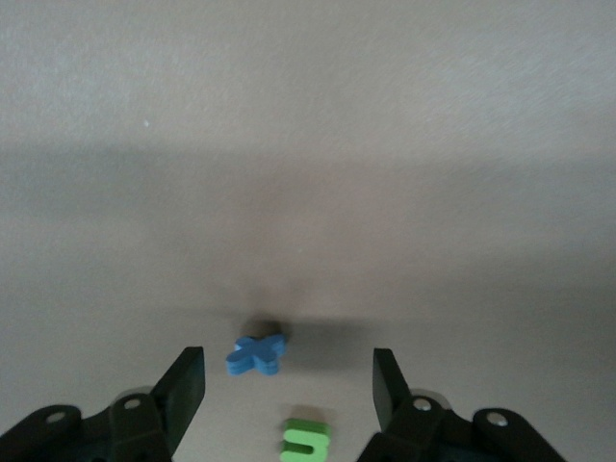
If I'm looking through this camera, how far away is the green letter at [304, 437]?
Close to 19.1cm.
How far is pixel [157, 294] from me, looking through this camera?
Its depth is about 18.2cm.
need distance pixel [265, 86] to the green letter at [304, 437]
Around 17.1cm.
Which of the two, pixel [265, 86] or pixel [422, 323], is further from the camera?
That's pixel [422, 323].
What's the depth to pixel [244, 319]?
18.4cm, roughly.
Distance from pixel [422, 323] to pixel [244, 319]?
Around 8.6cm.
